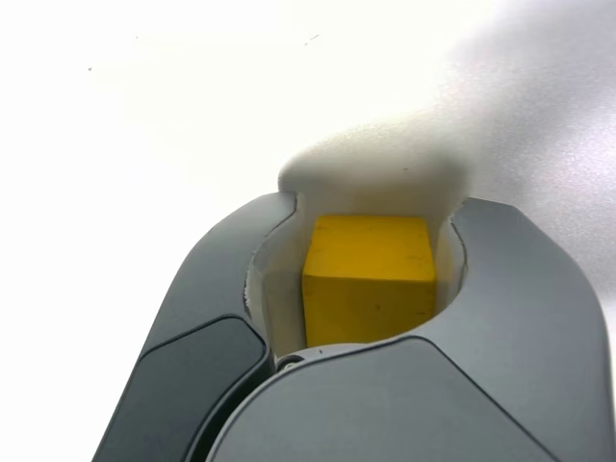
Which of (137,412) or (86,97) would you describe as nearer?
(137,412)

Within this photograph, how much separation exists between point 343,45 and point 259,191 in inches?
2.24

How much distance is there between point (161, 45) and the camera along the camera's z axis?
11.8 centimetres

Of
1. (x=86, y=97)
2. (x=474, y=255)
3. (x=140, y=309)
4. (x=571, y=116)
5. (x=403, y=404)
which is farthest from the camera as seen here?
(x=140, y=309)

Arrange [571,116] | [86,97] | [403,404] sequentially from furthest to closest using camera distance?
[86,97] → [571,116] → [403,404]

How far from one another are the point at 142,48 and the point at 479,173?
117 millimetres

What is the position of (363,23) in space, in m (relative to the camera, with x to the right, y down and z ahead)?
(0.016, -0.059, 0.106)

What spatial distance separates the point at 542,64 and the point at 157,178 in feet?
0.432

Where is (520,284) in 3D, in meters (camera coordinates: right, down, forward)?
(0.040, 0.010, 0.070)

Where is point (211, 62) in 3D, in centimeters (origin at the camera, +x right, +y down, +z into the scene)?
(-3.0, -5.3, 11.8)

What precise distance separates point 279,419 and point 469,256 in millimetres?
50

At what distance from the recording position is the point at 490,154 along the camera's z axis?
0.390ft

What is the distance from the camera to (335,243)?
0.120 metres

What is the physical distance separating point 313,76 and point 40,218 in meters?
0.134

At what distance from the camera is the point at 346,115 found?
120 mm

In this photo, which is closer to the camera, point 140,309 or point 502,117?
point 502,117

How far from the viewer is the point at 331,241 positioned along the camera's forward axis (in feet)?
0.400

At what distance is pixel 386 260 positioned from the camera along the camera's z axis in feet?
0.366

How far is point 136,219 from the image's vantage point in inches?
6.11

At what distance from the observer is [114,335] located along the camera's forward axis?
201mm

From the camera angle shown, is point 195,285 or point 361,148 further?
point 361,148

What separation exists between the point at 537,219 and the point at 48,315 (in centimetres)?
23.4

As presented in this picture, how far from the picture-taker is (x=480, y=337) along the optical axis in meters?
0.061
